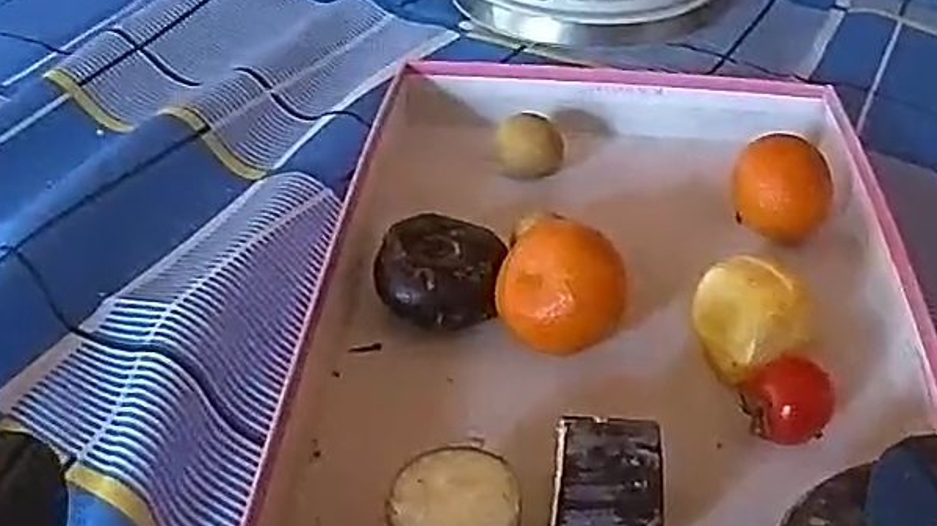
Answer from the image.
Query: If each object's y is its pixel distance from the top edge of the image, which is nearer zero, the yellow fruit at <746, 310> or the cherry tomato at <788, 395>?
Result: the yellow fruit
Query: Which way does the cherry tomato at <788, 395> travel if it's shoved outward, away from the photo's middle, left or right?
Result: right
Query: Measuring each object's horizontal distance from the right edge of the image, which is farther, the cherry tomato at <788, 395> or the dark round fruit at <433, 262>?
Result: the dark round fruit
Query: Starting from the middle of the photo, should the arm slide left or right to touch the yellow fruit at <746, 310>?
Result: right
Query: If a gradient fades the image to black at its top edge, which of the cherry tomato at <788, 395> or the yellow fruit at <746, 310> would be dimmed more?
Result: the yellow fruit
